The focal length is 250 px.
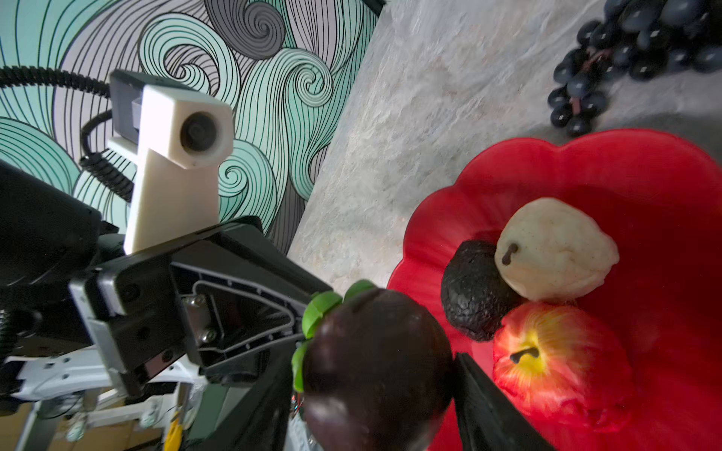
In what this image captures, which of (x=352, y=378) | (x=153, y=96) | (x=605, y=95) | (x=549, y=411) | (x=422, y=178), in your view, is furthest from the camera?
(x=422, y=178)

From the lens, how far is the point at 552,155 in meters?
0.197

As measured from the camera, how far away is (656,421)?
13.9cm

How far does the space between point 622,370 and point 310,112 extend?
71.0cm

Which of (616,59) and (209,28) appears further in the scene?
(209,28)

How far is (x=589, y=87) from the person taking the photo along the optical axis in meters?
0.209

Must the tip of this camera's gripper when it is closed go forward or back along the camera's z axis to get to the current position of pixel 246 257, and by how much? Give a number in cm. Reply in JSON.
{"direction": "forward", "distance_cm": 3.7}

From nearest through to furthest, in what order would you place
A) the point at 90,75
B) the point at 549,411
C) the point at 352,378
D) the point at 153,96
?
the point at 352,378
the point at 153,96
the point at 549,411
the point at 90,75

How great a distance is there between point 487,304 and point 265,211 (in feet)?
2.030

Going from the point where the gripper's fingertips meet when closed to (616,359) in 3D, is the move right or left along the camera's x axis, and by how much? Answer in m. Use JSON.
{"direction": "right", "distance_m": 0.134}

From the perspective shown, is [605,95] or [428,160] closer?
[605,95]

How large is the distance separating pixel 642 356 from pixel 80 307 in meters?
0.304

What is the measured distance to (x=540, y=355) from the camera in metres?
0.143

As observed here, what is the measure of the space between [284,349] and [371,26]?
81.2cm

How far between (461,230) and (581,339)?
0.474 ft

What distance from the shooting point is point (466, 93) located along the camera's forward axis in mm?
343

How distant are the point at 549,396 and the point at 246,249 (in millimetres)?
178

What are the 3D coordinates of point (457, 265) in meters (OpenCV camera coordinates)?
(0.078, 0.035, 0.220)

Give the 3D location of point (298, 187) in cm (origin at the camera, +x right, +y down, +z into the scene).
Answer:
(-19.5, -9.4, 71.1)

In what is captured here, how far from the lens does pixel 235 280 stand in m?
0.124

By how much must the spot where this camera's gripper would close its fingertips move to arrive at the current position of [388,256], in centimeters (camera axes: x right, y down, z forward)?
(2.9, -0.6, 26.7)

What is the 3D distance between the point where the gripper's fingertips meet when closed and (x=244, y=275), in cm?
7.1

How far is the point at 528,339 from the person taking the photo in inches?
5.93

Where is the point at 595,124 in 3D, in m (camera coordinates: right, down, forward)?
(0.196, -0.079, 0.217)

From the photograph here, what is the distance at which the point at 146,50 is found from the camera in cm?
49.5

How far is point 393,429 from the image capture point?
0.073 m
